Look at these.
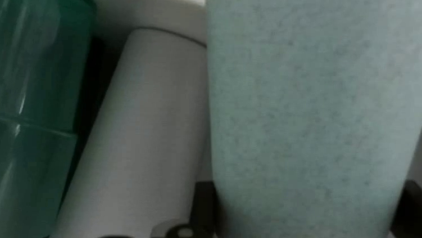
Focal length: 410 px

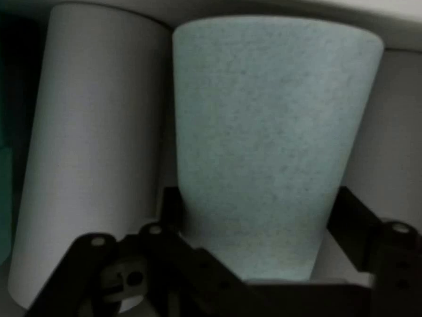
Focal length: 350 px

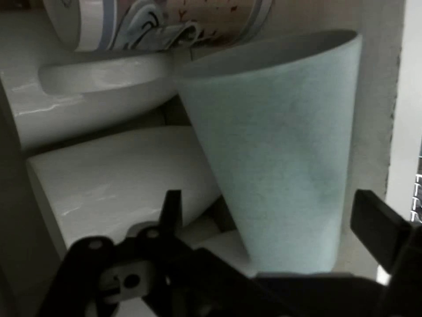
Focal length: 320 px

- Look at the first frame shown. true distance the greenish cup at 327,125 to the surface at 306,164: 0.5 inches
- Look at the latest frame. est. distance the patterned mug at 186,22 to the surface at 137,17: 1.1 inches
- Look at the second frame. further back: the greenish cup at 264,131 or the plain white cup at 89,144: the plain white cup
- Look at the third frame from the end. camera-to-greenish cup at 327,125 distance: 4.6 inches
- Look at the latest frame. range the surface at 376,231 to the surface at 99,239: 4.4 inches
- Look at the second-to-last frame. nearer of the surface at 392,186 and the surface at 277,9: the surface at 277,9
